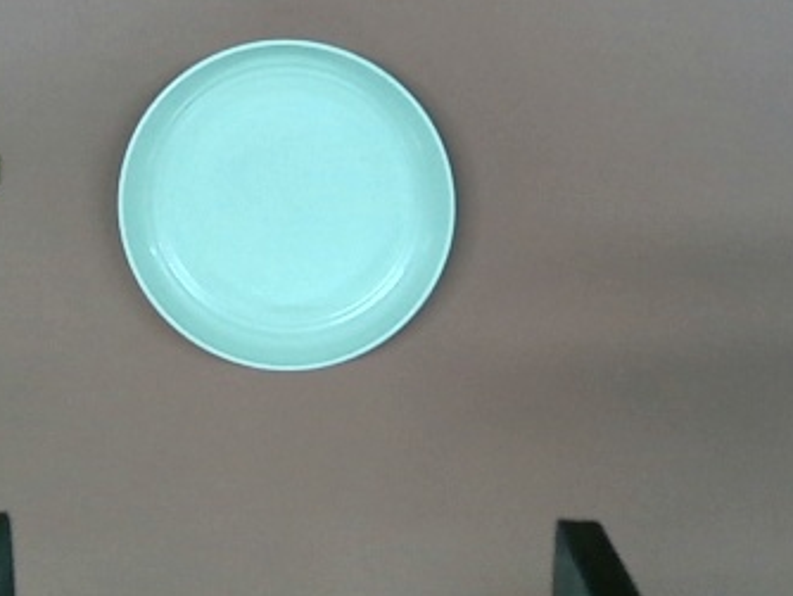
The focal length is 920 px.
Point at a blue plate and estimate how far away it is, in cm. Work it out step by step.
Position in the image: (286, 176)
Opposite edges: (119, 205), (454, 205)
Size in pixels = 454 - 119 = 335 px
True size ≈ 19.8 cm
Distance from the camera = focal length · true size / size in pixels = 920 · 19.8 / 335 = 54.4 cm
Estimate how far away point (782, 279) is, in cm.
57.8
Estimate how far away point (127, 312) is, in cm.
58.0
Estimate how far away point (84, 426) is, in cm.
59.4
